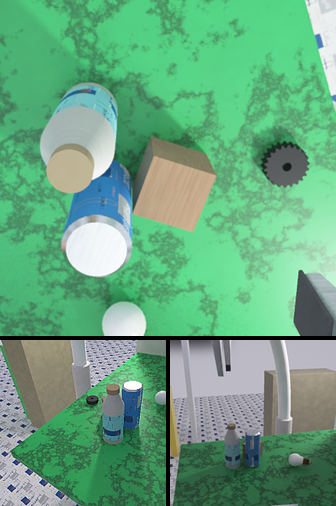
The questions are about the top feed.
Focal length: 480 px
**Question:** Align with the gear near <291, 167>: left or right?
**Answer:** right

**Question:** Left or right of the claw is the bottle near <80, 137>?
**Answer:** left

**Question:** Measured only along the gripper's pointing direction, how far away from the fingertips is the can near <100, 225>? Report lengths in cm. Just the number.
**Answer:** 19.8

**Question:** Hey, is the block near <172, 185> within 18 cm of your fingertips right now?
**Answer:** Nope.

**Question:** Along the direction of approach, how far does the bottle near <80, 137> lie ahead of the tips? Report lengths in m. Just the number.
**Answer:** 0.193

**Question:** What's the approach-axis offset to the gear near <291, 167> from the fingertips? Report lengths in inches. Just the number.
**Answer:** 12.6

